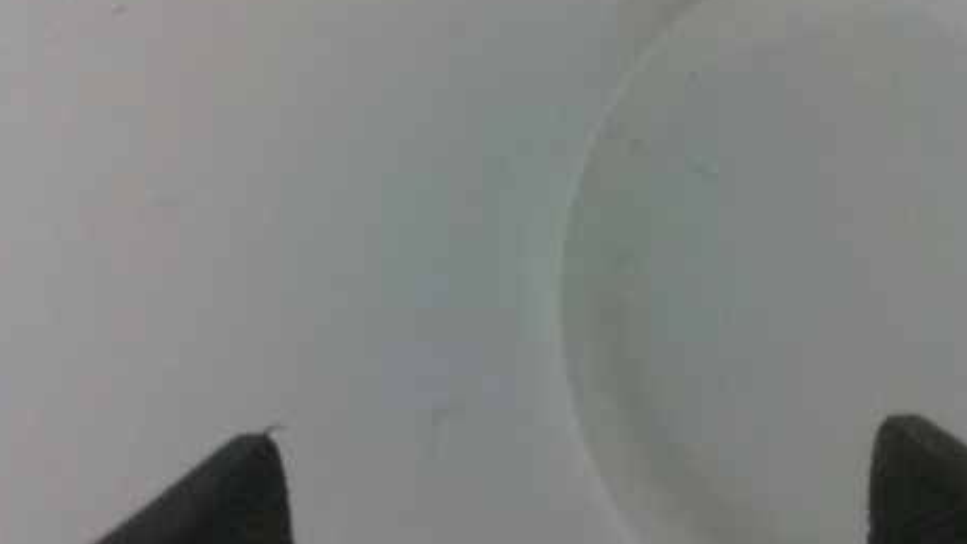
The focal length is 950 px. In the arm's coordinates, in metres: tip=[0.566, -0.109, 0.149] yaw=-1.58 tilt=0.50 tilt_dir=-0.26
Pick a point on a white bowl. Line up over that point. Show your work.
White bowl: pixel (866, 230)
Spot straight below the gripper: (509, 413)
Gap right in the image ≈ 0.102 m
Gap up in the image ≈ 0.045 m
Image right, in the arm's axes = (cos(yaw), sin(yaw)) = (cos(-1.58), sin(-1.58)) = (-0.009, -1.000)
Image up, in the arm's axes = (-sin(yaw), cos(yaw)) = (1.000, -0.009)
Move = gap right × image right + gap up × image up = 0.102 × (-0.009, -1.000) + 0.045 × (1.000, -0.009) = (0.044, -0.102) m
Target = tip + move = (0.566, -0.109) + (0.044, -0.102) = (0.610, -0.211) m
Length of the move = √(0.044² + (-0.102)²) = 0.111 m
Lined up before the move (within 0.02 m)? 0.111 ≥ 0.02, so no
